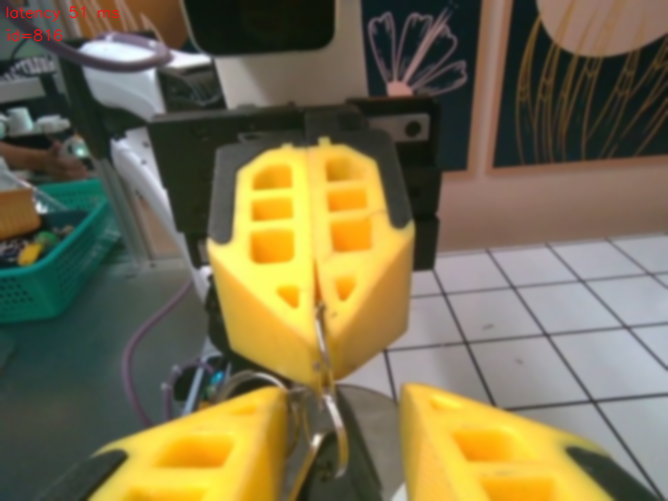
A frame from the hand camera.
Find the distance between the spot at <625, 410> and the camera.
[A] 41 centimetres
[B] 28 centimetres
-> A
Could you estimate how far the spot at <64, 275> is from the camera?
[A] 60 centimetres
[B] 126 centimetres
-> A
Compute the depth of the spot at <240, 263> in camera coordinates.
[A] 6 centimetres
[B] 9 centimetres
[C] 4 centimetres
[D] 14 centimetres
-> B
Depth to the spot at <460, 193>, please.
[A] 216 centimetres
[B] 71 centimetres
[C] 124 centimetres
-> B
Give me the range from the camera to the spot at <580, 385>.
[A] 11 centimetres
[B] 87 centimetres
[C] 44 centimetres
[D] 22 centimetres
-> C
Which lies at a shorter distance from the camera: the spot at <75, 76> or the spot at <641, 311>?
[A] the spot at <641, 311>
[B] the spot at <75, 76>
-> B
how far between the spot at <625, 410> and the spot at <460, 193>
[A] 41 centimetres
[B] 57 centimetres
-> A
